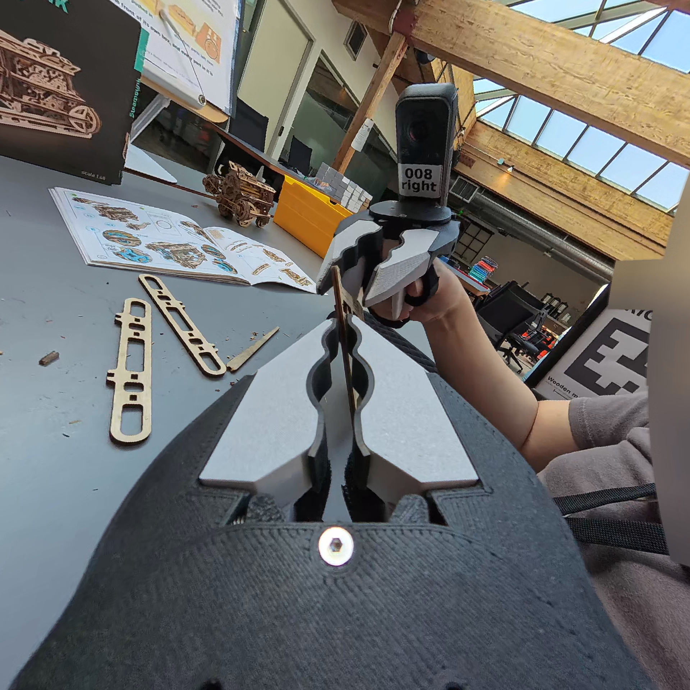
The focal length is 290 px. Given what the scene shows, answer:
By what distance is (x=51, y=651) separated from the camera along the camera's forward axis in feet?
0.14

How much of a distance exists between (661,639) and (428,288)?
233mm

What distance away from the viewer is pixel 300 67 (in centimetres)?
452.5

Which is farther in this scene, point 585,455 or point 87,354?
point 585,455

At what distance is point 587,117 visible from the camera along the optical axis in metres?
3.29

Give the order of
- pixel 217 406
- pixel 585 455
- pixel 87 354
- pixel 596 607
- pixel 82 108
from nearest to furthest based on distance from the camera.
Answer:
1. pixel 596 607
2. pixel 217 406
3. pixel 87 354
4. pixel 585 455
5. pixel 82 108

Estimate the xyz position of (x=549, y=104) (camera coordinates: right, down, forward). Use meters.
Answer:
(2.452, -2.883, 3.474)

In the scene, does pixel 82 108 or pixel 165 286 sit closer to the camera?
pixel 165 286

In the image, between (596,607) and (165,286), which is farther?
(165,286)

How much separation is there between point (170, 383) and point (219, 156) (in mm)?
3136

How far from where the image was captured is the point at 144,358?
0.602 feet

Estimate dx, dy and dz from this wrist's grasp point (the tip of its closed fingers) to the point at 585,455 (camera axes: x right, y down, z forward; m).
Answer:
(0.220, 0.115, 0.112)

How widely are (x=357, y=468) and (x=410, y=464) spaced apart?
16 mm

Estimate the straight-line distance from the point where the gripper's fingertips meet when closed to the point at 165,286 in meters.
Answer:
0.20

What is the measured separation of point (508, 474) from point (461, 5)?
220.60 inches

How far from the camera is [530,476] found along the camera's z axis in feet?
0.21

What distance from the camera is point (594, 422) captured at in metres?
0.29

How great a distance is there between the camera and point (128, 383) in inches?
6.50

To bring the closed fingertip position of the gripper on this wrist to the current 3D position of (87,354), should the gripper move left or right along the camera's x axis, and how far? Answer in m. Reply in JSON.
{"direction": "left", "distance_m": 0.149}

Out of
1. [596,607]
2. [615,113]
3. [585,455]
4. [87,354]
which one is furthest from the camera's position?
[615,113]

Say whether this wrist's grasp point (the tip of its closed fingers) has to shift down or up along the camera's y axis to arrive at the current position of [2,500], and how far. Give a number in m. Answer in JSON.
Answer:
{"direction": "down", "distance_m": 0.071}

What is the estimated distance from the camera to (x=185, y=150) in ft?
13.65

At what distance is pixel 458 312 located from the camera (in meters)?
0.32

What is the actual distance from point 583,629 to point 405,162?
0.29 metres

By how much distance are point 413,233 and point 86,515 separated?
0.802 feet

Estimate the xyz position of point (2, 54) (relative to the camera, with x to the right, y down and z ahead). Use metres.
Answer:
(-0.297, -0.253, 0.252)

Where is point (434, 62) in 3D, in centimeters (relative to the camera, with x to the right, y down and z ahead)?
(146.7, -462.6, 473.8)
